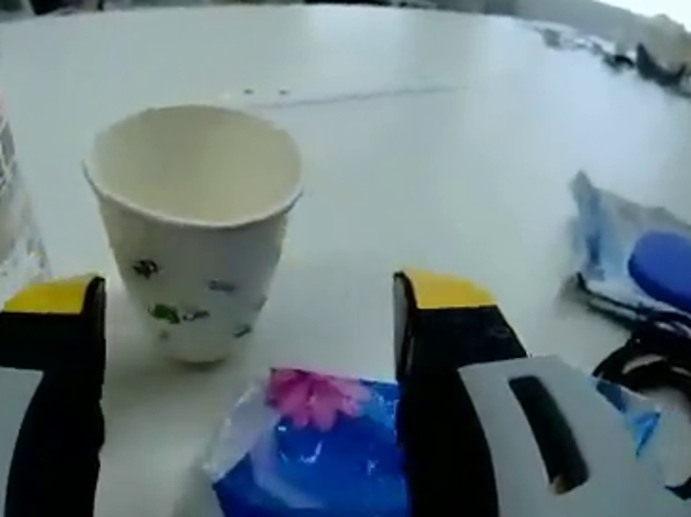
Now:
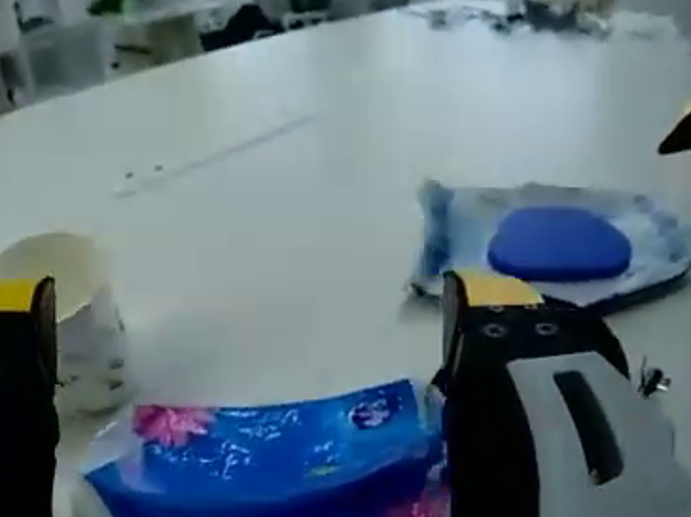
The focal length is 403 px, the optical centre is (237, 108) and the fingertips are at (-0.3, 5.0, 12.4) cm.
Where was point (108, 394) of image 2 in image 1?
[226, 344]
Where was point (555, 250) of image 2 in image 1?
[683, 279]
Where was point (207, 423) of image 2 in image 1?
[359, 400]
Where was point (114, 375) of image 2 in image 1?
[248, 319]
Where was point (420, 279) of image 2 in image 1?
[583, 272]
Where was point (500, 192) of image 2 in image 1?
[636, 208]
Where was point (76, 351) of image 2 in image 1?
[223, 278]
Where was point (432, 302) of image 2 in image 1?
[579, 301]
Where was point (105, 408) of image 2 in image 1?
[213, 360]
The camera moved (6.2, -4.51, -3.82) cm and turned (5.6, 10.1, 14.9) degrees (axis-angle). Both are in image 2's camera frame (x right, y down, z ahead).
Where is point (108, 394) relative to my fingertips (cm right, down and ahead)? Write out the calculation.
In image 1: (226, 344)
Lens distortion: too large to triangulate
Depth ≈ 15.4 cm
Right of the camera ≈ -6.4 cm
Down from the camera ≈ 14.1 cm
From the fingertips = (right, down, depth) - fingertips = (-6.4, 14.1, 15.4) - (-0.3, 5.0, 12.4) = (-6.1, 9.1, 3.0) cm
Would closing now pinch that exact spot? no
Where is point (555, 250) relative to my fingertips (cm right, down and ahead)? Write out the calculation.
In image 1: (683, 279)
Lens distortion: too large to triangulate
Depth ≈ 18.2 cm
Right of the camera ≈ 20.0 cm
Down from the camera ≈ 9.0 cm
From the fingertips = (right, down, depth) - fingertips = (20.0, 9.0, 18.2) - (-0.3, 5.0, 12.4) = (20.3, 4.0, 5.8) cm
Would closing now pinch that exact spot? no
